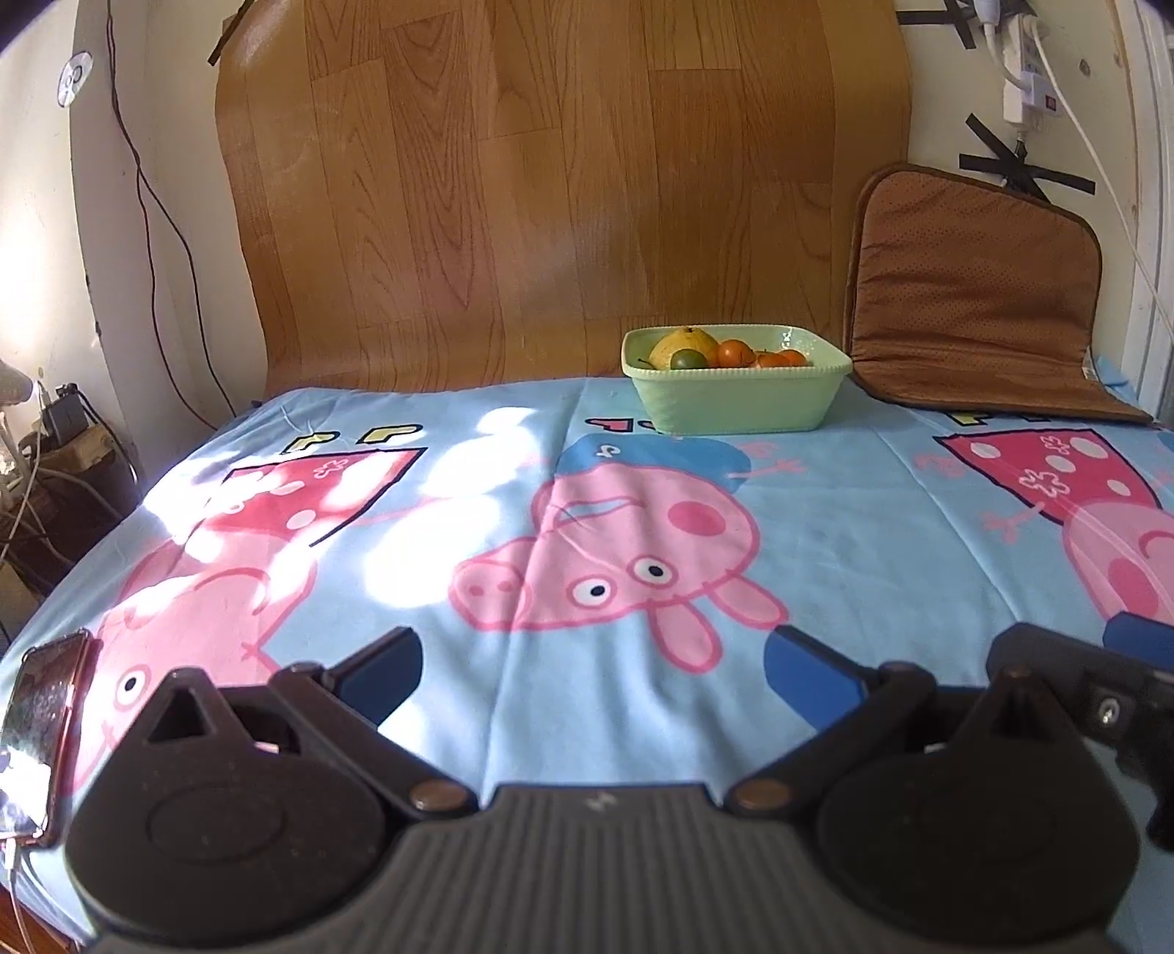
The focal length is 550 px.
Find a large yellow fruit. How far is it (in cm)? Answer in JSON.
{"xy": [679, 339], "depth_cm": 42.7}
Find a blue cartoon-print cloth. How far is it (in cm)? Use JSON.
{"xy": [593, 577], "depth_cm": 26.6}
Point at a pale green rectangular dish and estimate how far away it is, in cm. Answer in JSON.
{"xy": [711, 398], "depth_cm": 37.4}
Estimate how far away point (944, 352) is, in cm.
50.8
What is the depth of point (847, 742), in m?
0.07
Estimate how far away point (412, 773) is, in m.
0.06
